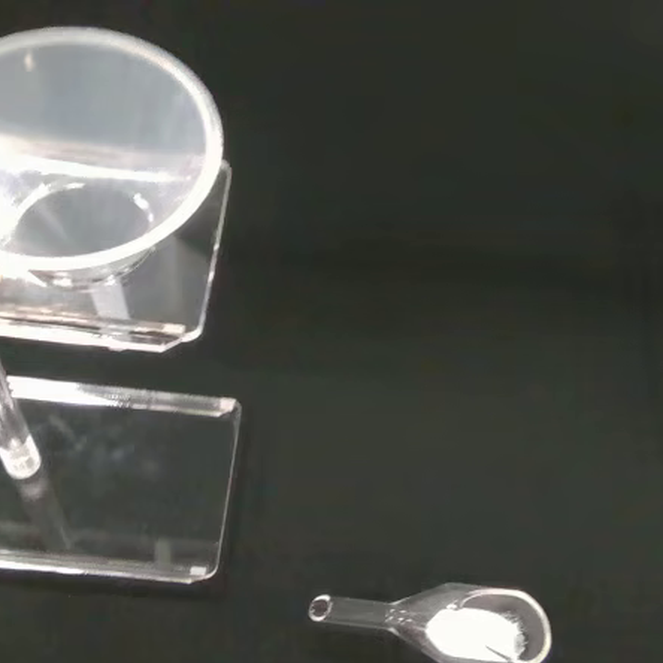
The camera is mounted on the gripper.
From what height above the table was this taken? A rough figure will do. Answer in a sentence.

The camera is at 41 cm.

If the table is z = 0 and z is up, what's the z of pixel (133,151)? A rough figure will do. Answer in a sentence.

Its height is 20 cm.

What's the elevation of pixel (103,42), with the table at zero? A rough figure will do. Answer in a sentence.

It's 22 cm up.

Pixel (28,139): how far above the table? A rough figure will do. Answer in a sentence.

It's 19 cm up.

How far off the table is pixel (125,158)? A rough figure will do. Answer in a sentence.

Its height is 19 cm.

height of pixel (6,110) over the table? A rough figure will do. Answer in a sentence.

Its height is 21 cm.

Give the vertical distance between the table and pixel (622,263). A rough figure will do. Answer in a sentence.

Its height is 0 cm.

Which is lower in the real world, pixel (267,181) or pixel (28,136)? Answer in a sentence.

It's pixel (267,181).

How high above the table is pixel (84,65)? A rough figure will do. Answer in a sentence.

Its height is 22 cm.

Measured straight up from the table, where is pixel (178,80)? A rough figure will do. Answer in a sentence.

It's 22 cm up.

